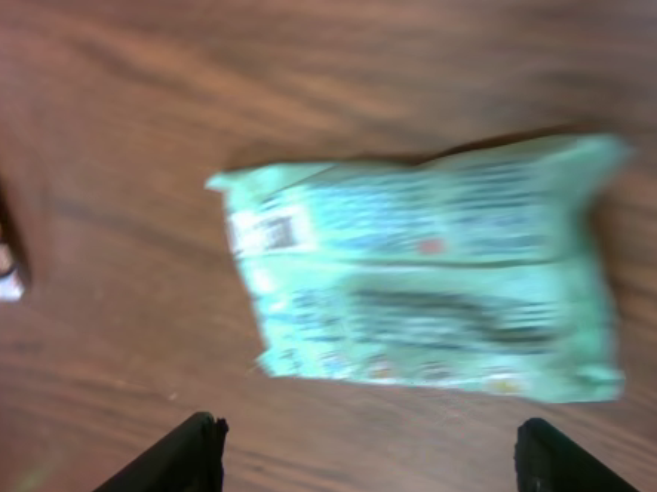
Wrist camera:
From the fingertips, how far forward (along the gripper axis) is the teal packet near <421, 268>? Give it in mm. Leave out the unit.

66

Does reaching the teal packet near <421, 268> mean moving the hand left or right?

right

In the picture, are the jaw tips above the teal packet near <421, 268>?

no

